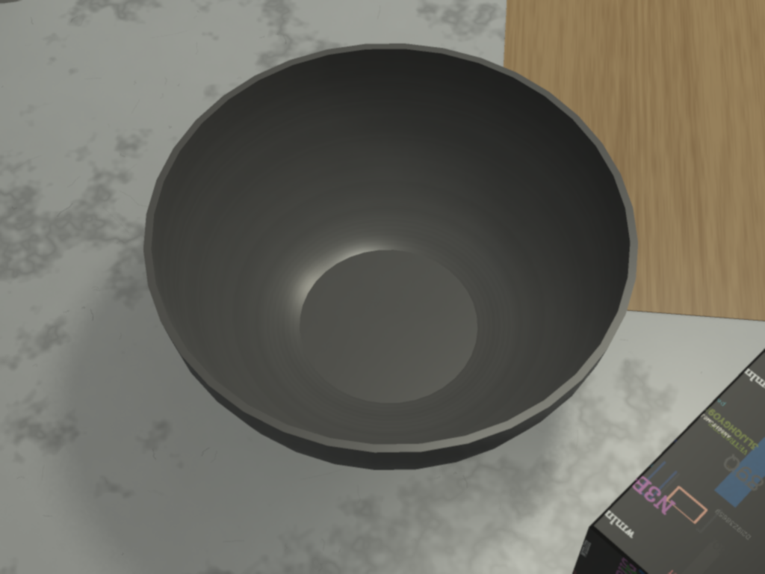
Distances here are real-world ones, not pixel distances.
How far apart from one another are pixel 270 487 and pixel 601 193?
0.177 m

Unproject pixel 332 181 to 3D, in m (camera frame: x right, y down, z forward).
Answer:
(-0.022, -0.046, 0.599)

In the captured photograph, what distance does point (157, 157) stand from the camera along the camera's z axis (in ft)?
2.076

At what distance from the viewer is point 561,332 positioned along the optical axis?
55.4 cm

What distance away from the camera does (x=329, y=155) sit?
23.47 inches

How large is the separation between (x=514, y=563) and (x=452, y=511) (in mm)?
32

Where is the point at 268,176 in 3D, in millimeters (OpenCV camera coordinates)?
(-49, -47, 586)

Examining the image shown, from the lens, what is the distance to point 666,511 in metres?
0.323

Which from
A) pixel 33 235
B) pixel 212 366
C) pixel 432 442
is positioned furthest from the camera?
pixel 33 235

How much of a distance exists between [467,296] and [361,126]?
0.086 metres

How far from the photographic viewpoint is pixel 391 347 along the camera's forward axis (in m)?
0.575

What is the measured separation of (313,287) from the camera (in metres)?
0.590

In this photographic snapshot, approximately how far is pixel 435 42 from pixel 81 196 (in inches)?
7.38

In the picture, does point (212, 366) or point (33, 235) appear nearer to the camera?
point (212, 366)

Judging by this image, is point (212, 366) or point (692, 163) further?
point (692, 163)

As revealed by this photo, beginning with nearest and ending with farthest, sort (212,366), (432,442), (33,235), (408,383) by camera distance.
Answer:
(432,442) < (212,366) < (408,383) < (33,235)

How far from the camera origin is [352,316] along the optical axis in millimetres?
583

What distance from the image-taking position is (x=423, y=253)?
60.0cm

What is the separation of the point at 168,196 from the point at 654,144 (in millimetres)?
236

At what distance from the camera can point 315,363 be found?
570 millimetres

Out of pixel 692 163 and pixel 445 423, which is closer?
pixel 445 423

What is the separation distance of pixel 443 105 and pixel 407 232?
58mm

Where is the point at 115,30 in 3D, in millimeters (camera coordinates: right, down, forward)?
(-131, -126, 674)
